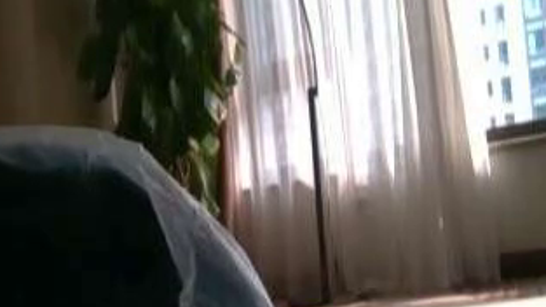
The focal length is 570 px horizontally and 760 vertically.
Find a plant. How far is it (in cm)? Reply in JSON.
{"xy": [161, 30], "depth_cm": 242.9}
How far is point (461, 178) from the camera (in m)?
2.578
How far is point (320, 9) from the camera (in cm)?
291.4
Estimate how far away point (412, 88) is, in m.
2.670
